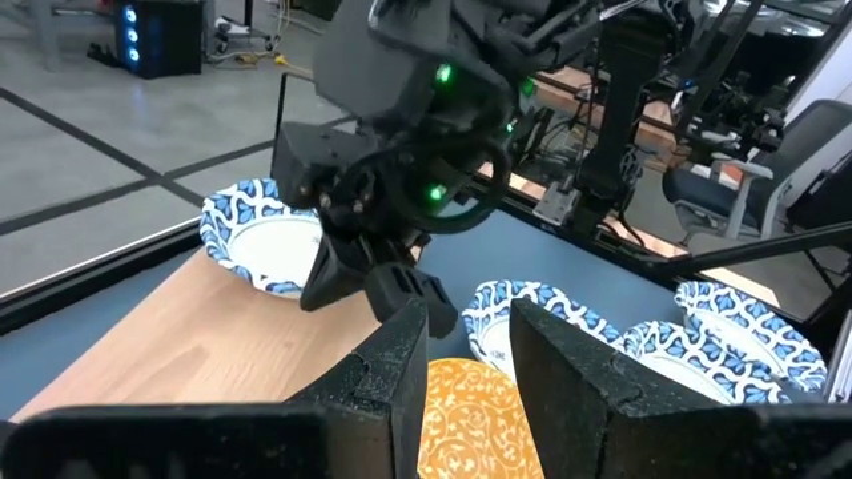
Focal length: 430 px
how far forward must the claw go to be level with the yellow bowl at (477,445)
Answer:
It's 17.3 cm.
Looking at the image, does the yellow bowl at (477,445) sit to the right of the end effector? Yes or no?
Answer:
yes
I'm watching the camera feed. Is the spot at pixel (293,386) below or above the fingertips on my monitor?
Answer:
In the image, the spot at pixel (293,386) is below the fingertips.
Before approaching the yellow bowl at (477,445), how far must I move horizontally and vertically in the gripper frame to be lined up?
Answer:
Shift 2.7 cm right and 21.4 cm down.
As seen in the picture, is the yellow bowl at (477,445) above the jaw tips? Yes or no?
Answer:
No.
